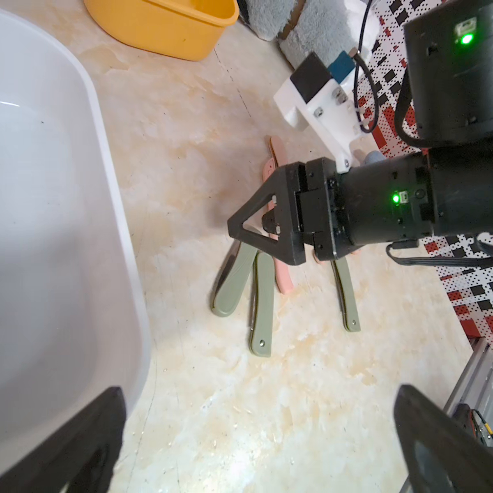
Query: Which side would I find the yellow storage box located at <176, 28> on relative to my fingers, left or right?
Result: left
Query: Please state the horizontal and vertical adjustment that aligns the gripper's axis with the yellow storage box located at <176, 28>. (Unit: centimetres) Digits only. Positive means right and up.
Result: (-8.5, 14.6)
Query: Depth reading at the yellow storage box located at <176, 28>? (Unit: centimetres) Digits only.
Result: 29.0
